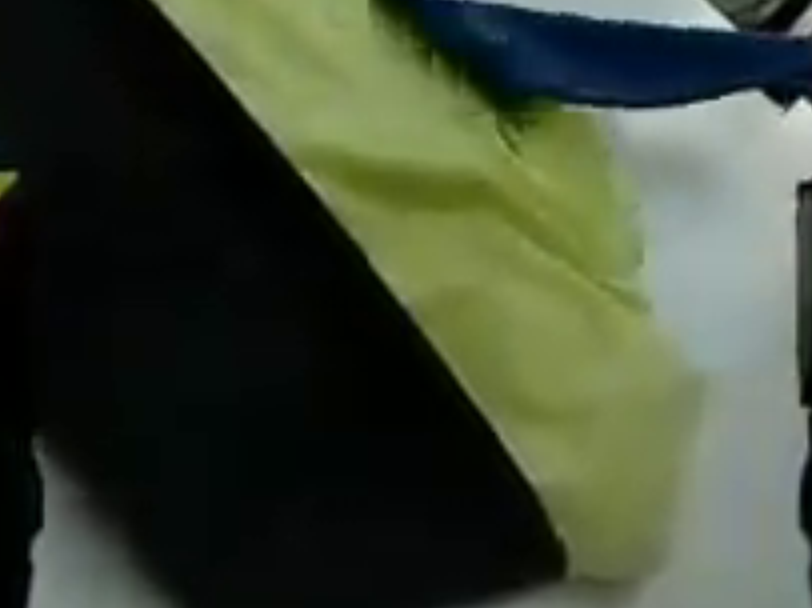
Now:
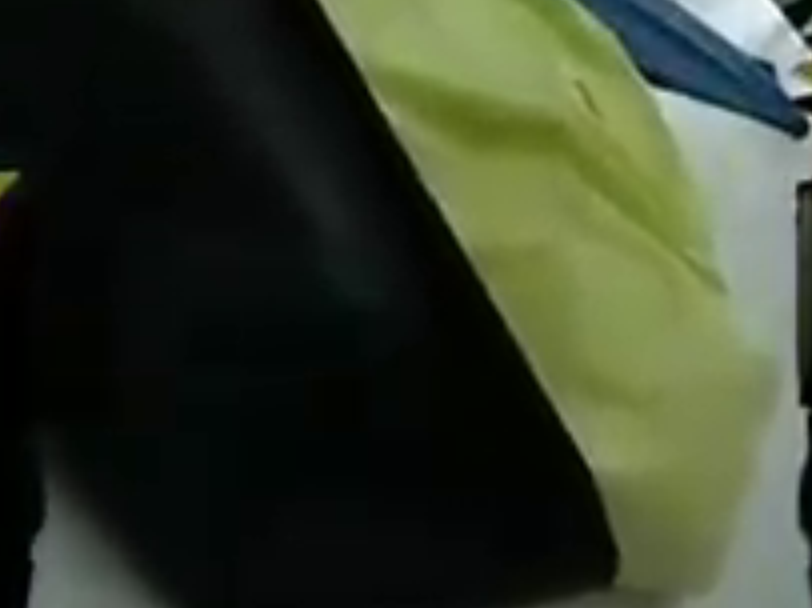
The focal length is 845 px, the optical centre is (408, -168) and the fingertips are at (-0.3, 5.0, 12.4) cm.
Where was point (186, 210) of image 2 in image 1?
[143, 283]
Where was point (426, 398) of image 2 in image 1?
[366, 424]
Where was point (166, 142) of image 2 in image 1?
[120, 229]
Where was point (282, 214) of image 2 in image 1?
[225, 280]
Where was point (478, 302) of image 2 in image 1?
[414, 341]
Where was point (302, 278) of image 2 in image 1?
[247, 331]
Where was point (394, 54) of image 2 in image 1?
[316, 131]
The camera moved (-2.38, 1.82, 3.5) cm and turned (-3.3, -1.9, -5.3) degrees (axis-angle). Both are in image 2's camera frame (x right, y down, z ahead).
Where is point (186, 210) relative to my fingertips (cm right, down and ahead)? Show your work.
In image 1: (143, 283)
Lens distortion: too large to triangulate
Estimated depth ~ 16.5 cm
Right of the camera ~ -4.8 cm
Down from the camera ~ 8.2 cm
From the fingertips = (right, down, depth) - fingertips = (-4.8, 8.2, 16.5) - (-0.3, 5.0, 12.4) = (-4.5, 3.2, 4.1) cm
Between the fingers? no
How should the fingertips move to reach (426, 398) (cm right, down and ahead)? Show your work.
In image 1: (366, 424)
Lens distortion: too large to triangulate
Estimated depth ~ 15.9 cm
Right of the camera ~ 0.4 cm
Down from the camera ~ 12.7 cm
From the fingertips = (right, down, depth) - fingertips = (0.4, 12.7, 15.9) - (-0.3, 5.0, 12.4) = (0.7, 7.7, 3.5) cm
Between the fingers? no
